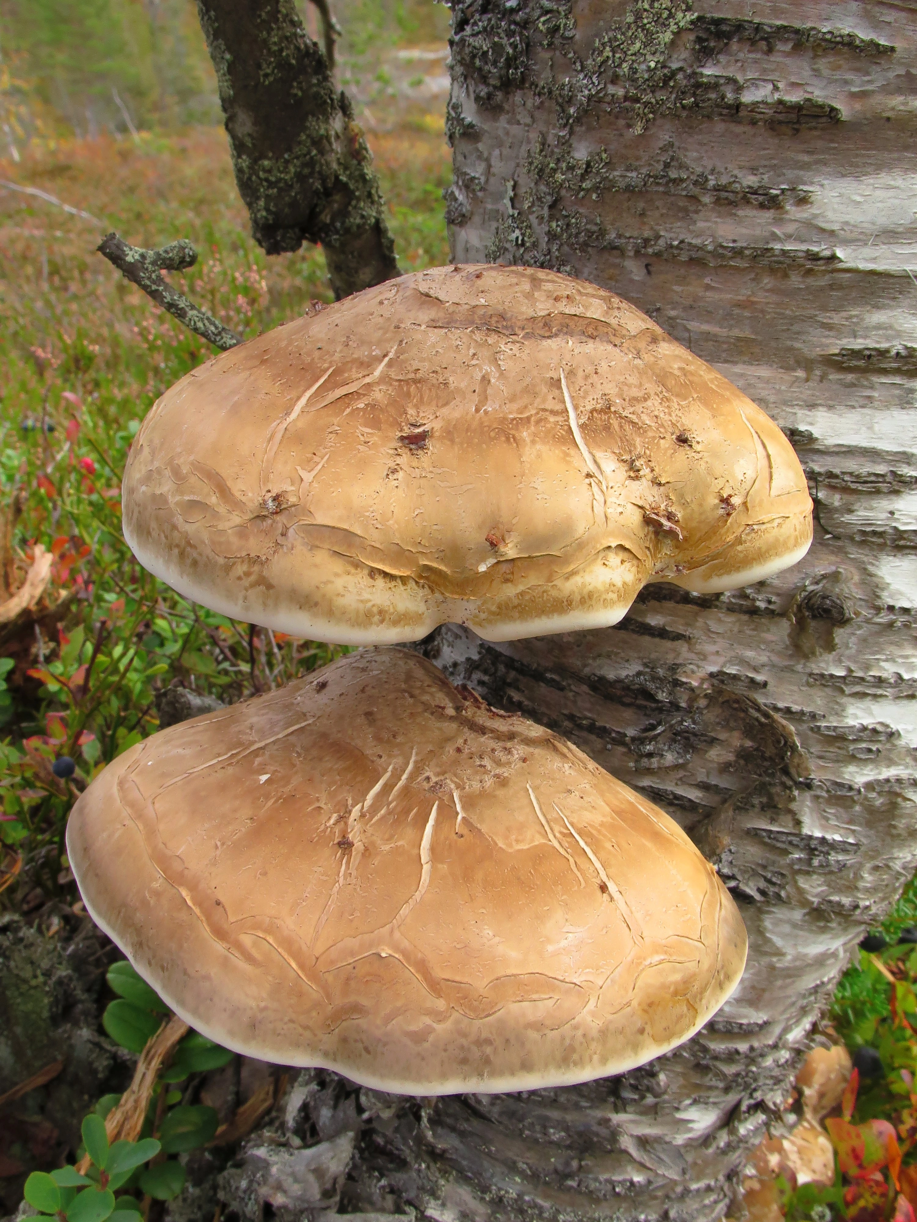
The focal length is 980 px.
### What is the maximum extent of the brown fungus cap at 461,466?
0.136 m.

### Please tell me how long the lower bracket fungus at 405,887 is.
0.151 m.

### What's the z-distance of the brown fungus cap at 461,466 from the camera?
0.193 m.

